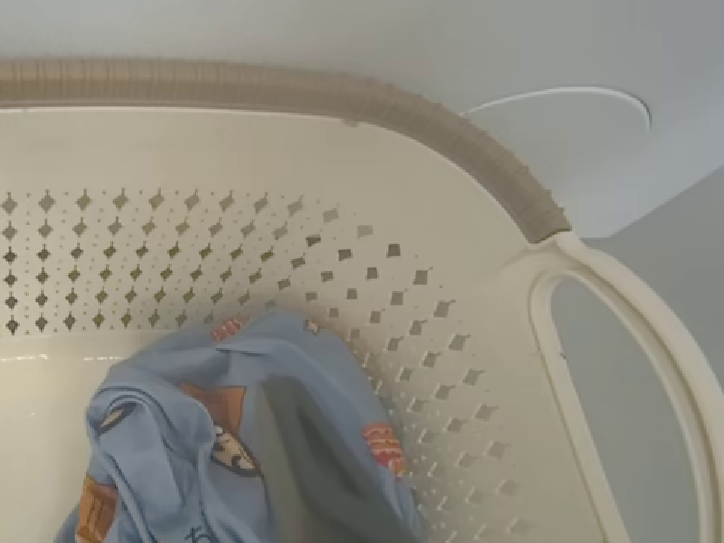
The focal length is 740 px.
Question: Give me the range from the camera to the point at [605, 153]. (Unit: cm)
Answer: approx. 32 centimeters

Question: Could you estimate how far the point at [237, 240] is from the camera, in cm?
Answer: approx. 27 centimeters

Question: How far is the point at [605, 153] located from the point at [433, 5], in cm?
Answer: approx. 13 centimeters

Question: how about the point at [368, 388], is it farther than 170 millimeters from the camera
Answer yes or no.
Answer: yes

